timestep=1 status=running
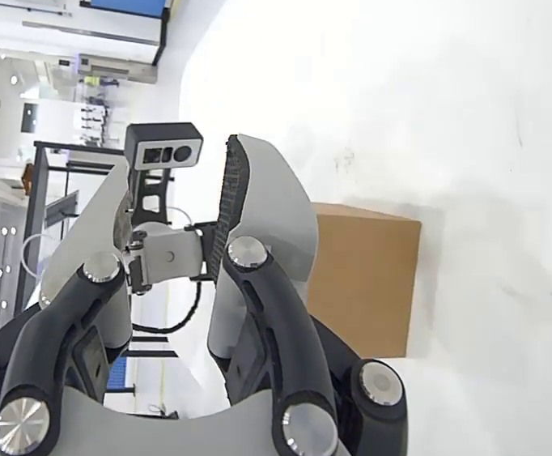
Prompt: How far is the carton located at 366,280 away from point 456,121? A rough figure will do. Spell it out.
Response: ninety-nine millimetres

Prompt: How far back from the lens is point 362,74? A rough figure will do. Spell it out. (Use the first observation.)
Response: two hundred eighty-nine millimetres

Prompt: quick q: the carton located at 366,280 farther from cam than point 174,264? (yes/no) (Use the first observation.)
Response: no

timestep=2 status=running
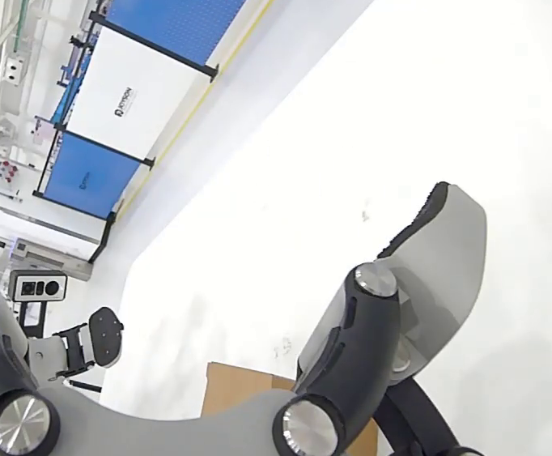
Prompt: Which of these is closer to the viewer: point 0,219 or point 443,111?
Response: point 443,111

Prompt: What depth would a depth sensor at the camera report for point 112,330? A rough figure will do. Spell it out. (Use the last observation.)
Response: four hundred thirty-one millimetres

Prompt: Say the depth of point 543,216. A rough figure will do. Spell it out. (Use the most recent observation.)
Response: two hundred twenty-five millimetres

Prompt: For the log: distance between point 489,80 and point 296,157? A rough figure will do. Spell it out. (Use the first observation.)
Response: one hundred ninety-six millimetres

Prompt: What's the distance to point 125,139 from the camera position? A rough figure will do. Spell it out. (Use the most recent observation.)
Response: three thousand seventy-six millimetres

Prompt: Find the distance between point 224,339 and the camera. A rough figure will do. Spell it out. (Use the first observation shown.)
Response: ninety-six millimetres

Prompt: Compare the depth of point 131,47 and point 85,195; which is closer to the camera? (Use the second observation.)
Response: point 131,47

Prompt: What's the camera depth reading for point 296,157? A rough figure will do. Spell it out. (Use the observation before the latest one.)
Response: three hundred seventy-six millimetres

